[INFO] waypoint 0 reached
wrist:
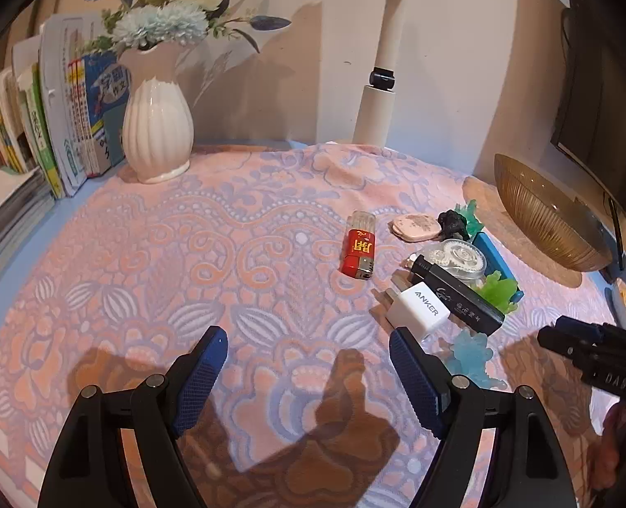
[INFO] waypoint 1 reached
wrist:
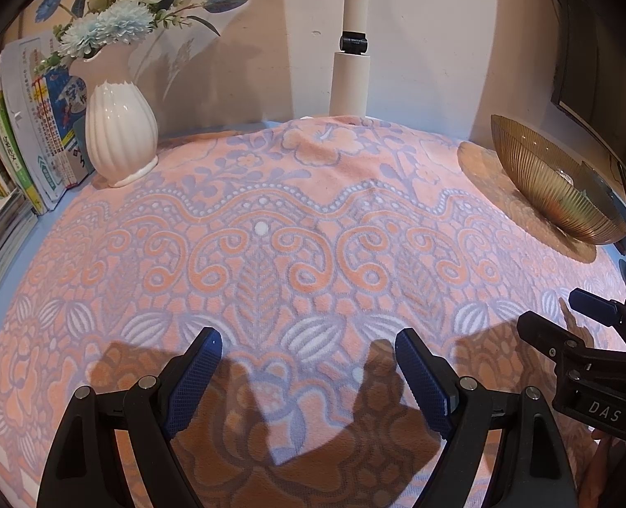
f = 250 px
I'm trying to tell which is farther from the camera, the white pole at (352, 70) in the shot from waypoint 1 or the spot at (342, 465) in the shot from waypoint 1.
the white pole at (352, 70) in the shot from waypoint 1
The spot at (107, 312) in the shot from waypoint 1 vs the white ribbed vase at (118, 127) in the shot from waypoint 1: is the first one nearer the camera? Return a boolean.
true
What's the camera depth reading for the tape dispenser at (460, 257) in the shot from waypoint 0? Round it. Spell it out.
seven inches
